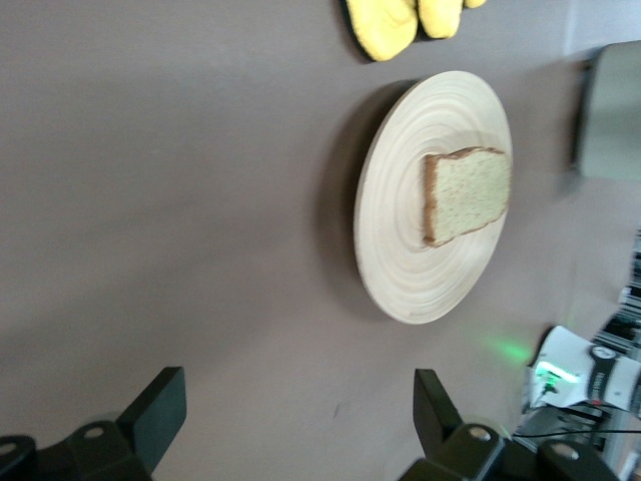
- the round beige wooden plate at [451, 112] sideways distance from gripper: Right 16.0 cm
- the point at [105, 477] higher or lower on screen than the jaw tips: Lower
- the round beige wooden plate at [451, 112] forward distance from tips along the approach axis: 30.9 cm
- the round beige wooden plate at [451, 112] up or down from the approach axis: Up
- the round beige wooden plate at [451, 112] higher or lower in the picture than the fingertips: Higher
